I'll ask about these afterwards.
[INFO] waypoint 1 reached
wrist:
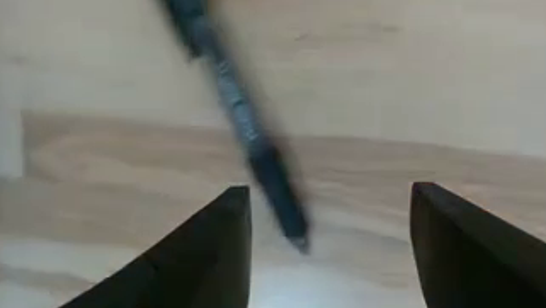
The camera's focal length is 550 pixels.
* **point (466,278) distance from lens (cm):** 8.2
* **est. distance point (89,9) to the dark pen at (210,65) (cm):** 4.3
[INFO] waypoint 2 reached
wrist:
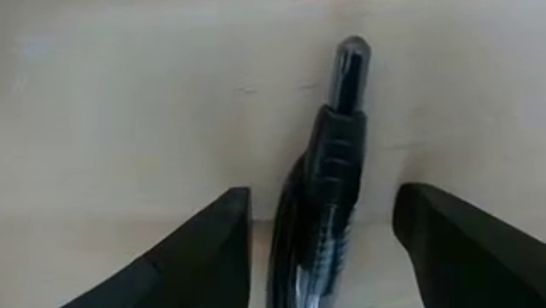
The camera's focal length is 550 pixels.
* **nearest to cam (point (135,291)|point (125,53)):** point (135,291)
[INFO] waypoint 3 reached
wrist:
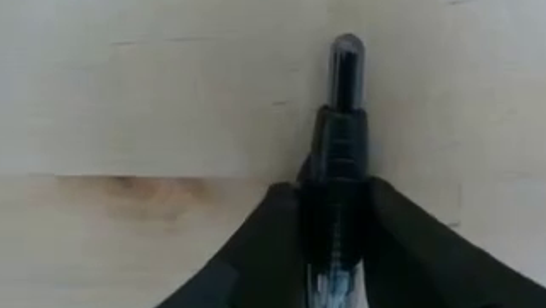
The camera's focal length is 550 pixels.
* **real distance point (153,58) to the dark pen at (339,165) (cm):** 3.9
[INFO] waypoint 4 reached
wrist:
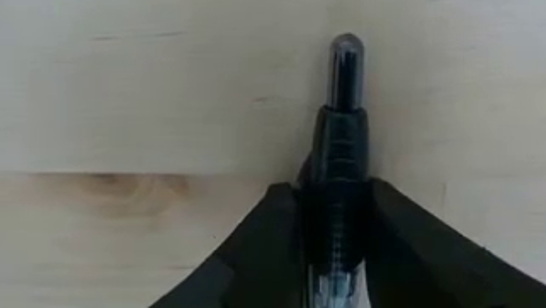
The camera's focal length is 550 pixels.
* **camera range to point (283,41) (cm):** 9.9
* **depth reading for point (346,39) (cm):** 9.5
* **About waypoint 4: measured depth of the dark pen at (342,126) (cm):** 9.5
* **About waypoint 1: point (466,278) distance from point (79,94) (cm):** 15.2
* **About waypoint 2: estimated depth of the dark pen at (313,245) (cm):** 10.5
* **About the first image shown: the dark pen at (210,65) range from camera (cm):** 18.2
